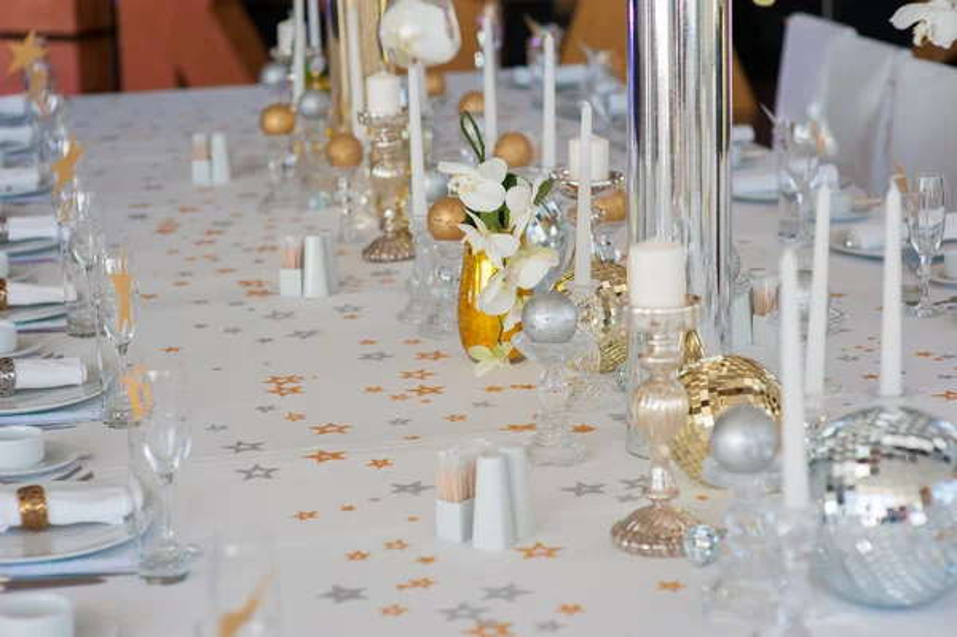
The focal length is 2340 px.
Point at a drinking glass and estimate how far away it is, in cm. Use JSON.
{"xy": [165, 463], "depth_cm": 202.8}
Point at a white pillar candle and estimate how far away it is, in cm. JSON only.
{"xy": [791, 390], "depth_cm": 182.6}
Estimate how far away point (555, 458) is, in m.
2.298
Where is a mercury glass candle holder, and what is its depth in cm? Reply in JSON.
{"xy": [659, 431], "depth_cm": 202.6}
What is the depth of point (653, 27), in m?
2.315
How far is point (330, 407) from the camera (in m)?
2.537
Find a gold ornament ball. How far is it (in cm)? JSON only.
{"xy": [718, 399], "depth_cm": 222.4}
